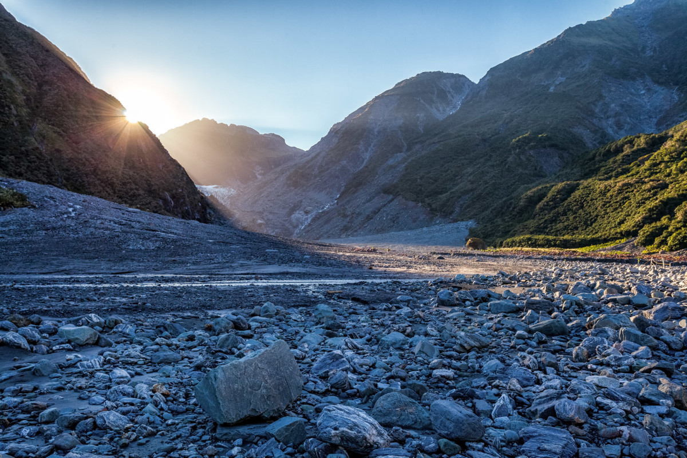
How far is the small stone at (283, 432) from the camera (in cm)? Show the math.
Opposite edges: (265, 432), (306, 432)
True span ≈ 37.4 cm
Span in pixels = 306 - 265 = 41 px
Focal length ≈ 380 px
Depth = focal length * true span / span in pixels = 380 * 37.4 / 41 = 346.6 cm
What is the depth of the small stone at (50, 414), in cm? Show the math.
Opposite edges: (38, 415), (59, 415)
True span ≈ 19.3 cm
Span in pixels = 59 - 38 = 21 px
Depth = focal length * true span / span in pixels = 380 * 19.3 / 21 = 349.2 cm
